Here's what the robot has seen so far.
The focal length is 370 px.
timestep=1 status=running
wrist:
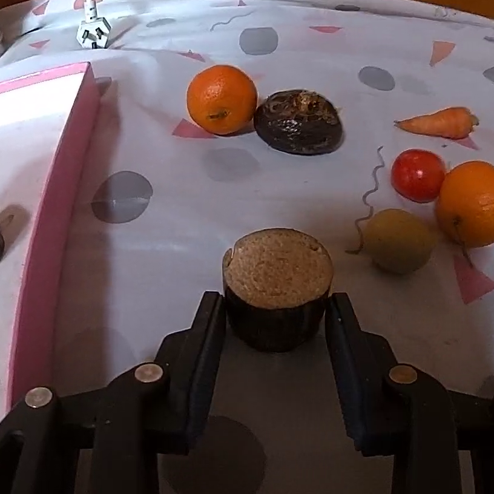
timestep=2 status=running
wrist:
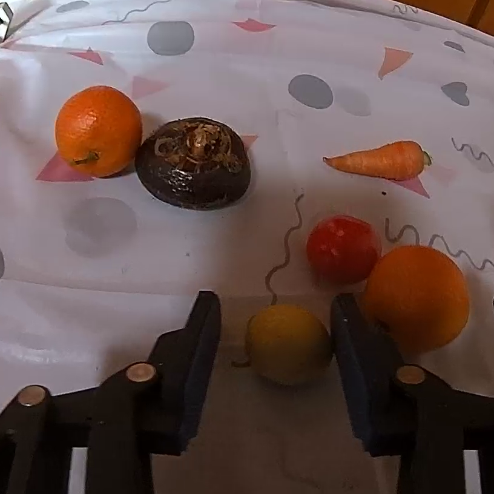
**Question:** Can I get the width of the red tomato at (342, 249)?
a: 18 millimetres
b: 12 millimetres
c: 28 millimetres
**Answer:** c

